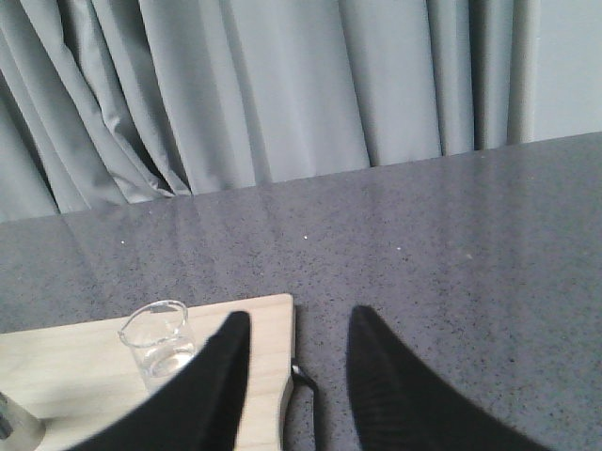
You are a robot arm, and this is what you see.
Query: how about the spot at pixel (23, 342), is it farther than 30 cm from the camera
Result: yep
